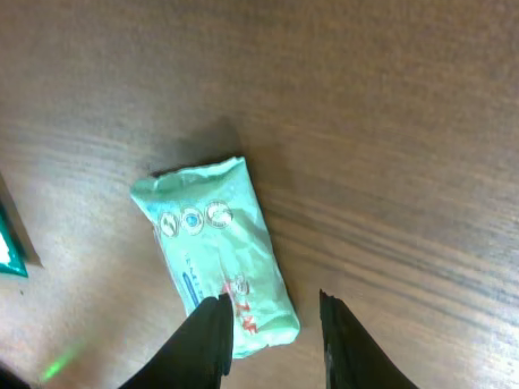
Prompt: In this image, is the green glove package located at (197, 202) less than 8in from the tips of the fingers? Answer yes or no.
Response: yes

